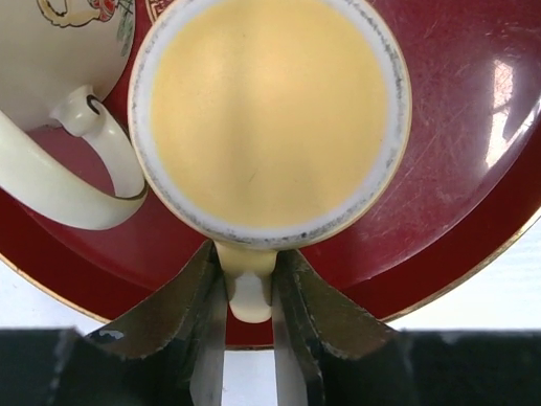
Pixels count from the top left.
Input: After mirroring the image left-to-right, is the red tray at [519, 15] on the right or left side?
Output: left
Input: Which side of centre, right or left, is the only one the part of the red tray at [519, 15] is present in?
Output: right
